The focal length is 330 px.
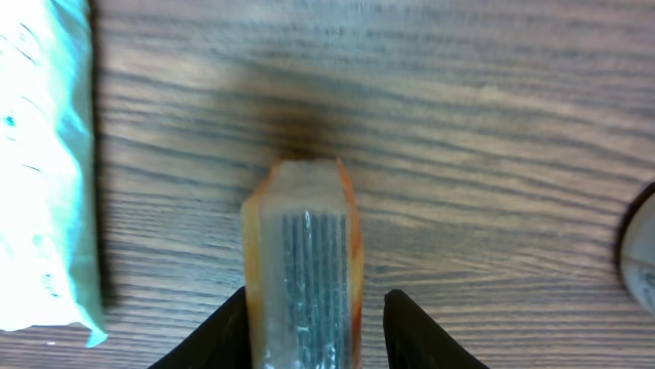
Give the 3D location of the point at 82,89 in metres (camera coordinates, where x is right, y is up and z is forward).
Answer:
(-0.073, 0.028, 0.100)

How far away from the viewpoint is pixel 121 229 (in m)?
0.122

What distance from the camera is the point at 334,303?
7.0 centimetres

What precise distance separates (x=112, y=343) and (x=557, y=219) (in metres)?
0.187

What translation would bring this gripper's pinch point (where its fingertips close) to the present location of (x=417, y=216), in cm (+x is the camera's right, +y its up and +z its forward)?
(3.6, 2.2, 3.4)

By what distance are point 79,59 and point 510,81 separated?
0.141m

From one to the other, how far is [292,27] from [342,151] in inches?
1.77

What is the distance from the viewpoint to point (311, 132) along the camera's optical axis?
0.119 m

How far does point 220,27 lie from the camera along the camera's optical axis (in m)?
0.108

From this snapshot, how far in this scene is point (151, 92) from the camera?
0.366 ft

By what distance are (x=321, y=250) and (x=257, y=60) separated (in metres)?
0.074

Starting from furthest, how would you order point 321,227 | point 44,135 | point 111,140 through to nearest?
point 111,140, point 44,135, point 321,227

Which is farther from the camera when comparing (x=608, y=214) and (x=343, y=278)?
(x=608, y=214)

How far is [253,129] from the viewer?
0.117 m

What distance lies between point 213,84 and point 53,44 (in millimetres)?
43

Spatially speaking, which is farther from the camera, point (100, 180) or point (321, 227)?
point (100, 180)

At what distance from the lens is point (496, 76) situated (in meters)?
0.119

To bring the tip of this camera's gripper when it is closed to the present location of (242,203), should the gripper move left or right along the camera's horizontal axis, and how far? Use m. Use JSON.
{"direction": "left", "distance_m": 0.030}

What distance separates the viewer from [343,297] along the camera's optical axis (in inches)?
2.76

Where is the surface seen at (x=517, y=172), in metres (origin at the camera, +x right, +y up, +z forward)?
(0.075, 0.004, 0.128)

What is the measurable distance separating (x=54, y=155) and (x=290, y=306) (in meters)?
0.083

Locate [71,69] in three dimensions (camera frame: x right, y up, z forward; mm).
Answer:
(-73, 33, 94)

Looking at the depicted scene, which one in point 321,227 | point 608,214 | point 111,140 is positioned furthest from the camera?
point 608,214

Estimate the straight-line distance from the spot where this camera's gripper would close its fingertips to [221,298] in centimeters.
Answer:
5.6

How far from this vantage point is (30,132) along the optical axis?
92mm

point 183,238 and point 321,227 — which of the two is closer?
point 321,227

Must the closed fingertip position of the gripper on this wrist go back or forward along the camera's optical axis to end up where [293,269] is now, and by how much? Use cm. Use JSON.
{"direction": "back", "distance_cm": 2.7}
